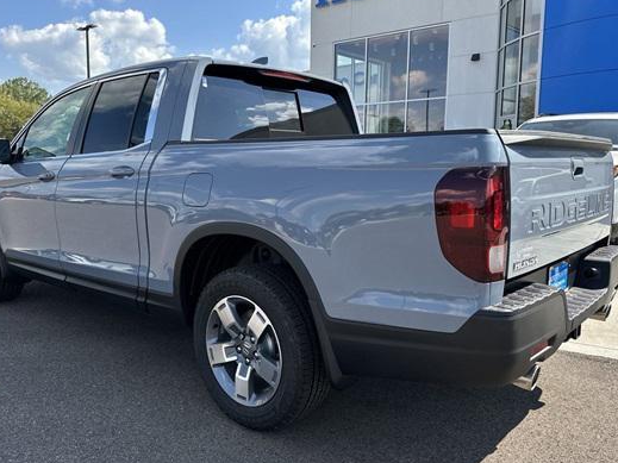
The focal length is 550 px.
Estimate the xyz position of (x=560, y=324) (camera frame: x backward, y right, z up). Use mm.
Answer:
(-2307, 1046, -387)

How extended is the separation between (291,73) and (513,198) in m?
2.14

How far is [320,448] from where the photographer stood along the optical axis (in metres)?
2.65

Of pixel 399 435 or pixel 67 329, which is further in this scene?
pixel 67 329

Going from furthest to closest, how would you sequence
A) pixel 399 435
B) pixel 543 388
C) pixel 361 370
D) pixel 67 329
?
pixel 67 329 → pixel 543 388 → pixel 399 435 → pixel 361 370

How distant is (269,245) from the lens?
2.55 metres

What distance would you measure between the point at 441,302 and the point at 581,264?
4.50 ft

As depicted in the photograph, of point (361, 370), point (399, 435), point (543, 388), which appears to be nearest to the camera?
point (361, 370)

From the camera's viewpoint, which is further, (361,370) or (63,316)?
(63,316)

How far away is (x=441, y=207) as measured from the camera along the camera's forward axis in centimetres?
203

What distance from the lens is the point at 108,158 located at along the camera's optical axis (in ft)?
11.3

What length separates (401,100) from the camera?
58.1 feet

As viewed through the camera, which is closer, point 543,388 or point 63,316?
point 543,388

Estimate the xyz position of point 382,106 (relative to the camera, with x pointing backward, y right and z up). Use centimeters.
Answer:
(-1822, 245, 416)

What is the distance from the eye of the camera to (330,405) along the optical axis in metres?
3.10

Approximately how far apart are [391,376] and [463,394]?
1179 mm

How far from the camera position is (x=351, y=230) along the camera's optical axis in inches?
88.2

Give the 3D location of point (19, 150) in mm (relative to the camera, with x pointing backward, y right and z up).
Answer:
(-4467, -2407, 673)

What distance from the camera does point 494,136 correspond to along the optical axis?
6.65 ft

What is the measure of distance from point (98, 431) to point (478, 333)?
1937 mm

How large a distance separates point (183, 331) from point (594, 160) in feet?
10.2

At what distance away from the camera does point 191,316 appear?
3186mm

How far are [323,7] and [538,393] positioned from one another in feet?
59.8
